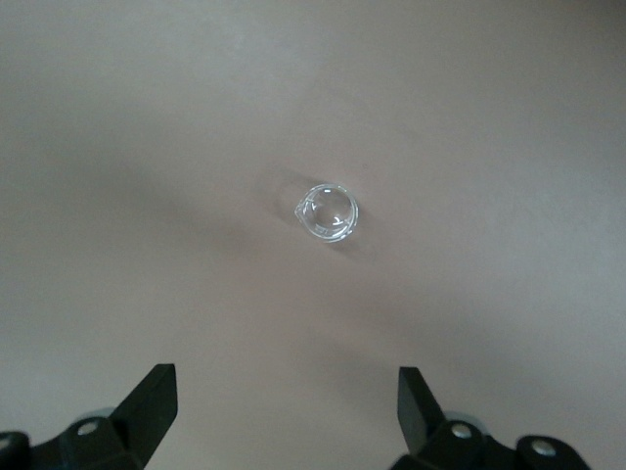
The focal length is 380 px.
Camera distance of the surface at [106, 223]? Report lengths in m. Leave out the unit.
0.390
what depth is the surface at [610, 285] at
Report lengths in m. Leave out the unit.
0.352
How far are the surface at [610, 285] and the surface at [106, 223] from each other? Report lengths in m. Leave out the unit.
0.499
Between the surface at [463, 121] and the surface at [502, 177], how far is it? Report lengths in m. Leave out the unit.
0.062
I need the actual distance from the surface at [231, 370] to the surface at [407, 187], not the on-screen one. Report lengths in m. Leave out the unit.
0.263
